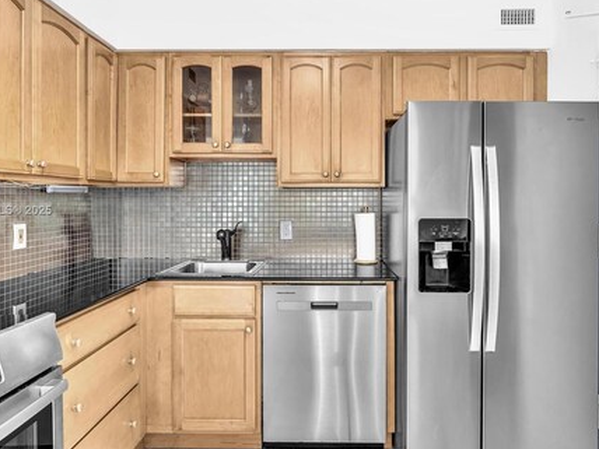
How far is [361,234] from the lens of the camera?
3.12 meters

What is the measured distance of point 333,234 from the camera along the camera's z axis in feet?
10.7

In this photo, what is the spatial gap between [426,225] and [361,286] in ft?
1.67

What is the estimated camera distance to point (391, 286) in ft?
8.58

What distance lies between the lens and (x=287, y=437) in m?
2.65

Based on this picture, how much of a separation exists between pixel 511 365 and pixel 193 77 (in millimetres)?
2327

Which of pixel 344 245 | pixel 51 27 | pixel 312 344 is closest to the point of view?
pixel 51 27

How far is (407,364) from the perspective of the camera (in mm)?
2344

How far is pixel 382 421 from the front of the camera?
8.60ft

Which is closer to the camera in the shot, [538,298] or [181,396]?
[538,298]

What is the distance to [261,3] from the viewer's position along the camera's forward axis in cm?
291

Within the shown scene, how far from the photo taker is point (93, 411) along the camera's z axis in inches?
83.0

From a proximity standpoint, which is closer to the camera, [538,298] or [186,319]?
[538,298]

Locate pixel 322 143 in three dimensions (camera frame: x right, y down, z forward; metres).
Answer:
(0.14, -0.48, 2.92)

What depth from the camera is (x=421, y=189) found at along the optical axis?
2291 millimetres

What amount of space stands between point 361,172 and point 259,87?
2.60 ft

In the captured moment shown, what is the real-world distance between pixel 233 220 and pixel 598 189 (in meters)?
2.09

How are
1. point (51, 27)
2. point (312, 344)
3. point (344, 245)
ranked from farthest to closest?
1. point (344, 245)
2. point (312, 344)
3. point (51, 27)

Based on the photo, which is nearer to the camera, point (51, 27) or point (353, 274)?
point (51, 27)

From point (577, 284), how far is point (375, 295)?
0.95m

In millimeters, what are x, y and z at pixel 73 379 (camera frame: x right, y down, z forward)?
(-848, 583, 1936)

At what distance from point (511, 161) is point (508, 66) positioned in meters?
0.92

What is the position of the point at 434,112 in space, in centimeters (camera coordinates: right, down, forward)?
(62, -51, 226)
